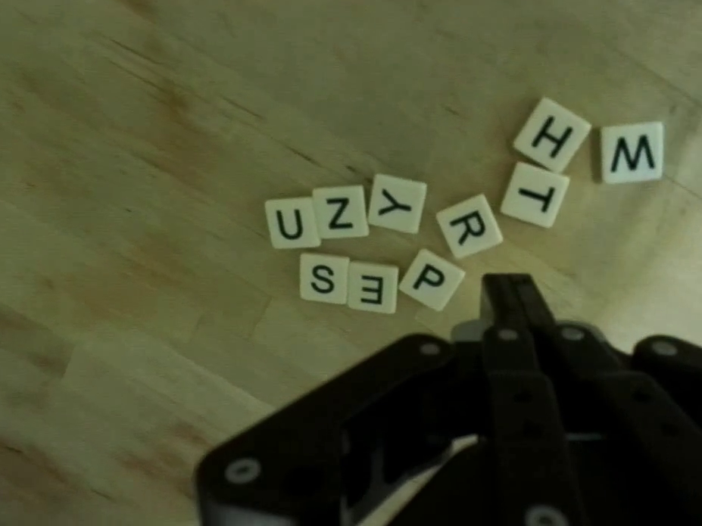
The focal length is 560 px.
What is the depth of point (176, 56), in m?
0.20
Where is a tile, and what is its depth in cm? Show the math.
Pixel: (553, 135)
Edge pixels: (536, 161), (568, 110)
Apparent size = sqrt((568 - 536)**2 + (161 - 110)**2) = 60 px
Physical size ~ 1.9 cm
Distance = focal length * physical size / apparent size = 560 * 1.9 / 60 = 17.7 cm
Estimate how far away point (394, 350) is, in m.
0.12
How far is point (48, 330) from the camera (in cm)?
24.1
